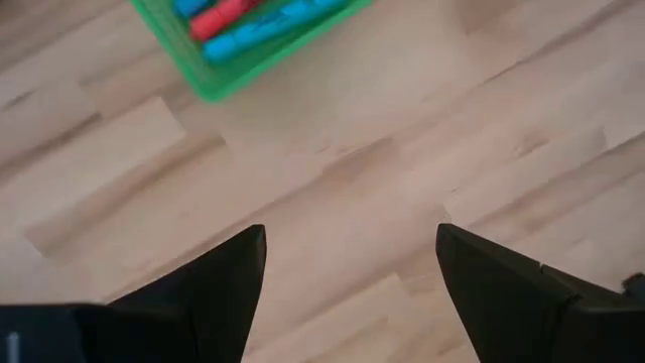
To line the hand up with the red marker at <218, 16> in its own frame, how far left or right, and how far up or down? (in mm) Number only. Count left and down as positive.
[94, -92]
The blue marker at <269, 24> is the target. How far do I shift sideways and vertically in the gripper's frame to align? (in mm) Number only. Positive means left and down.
[55, -87]
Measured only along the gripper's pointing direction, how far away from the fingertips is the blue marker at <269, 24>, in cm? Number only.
19.2
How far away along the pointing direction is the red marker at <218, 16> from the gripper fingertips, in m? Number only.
0.185
